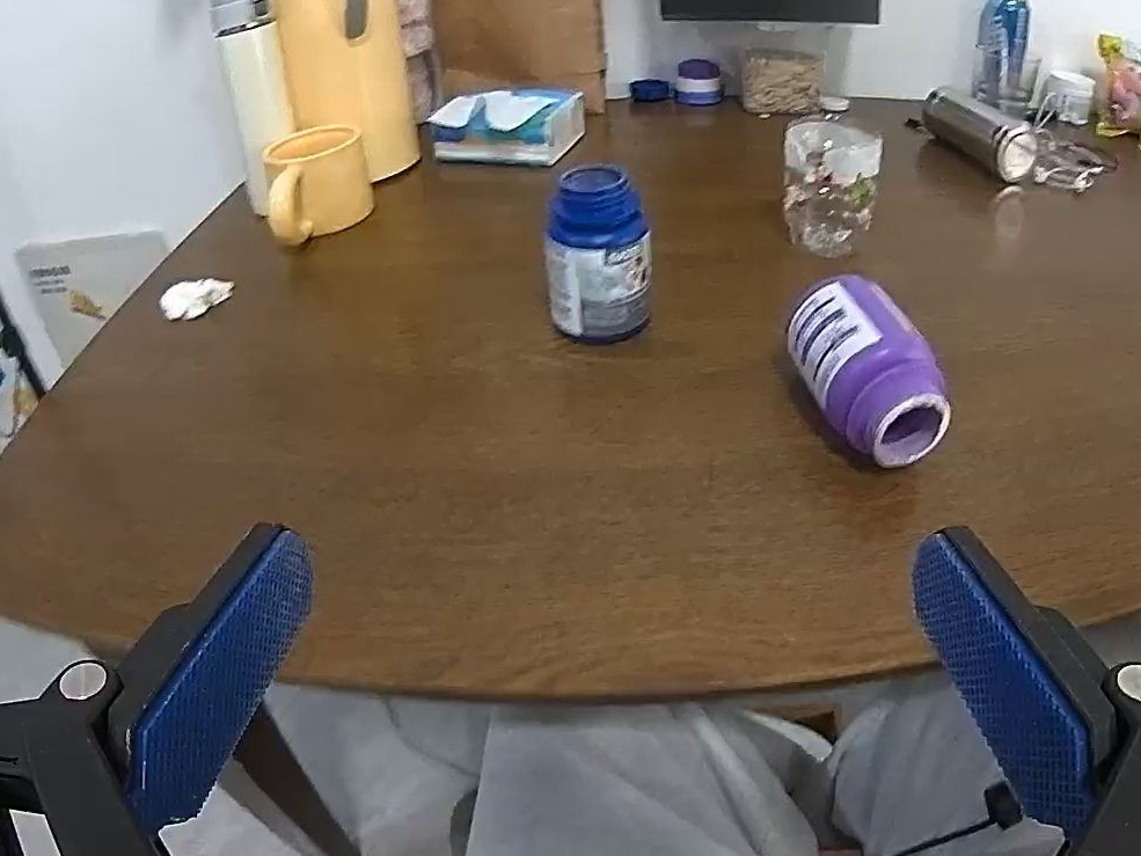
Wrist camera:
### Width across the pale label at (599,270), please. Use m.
0.059 m

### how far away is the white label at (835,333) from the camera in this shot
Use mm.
339 mm

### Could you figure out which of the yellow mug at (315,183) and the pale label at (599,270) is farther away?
The yellow mug

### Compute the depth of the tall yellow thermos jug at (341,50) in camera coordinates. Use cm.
59.9 cm

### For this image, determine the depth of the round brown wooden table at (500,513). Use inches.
12.8 in

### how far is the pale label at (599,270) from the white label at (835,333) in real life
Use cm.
13.8 cm

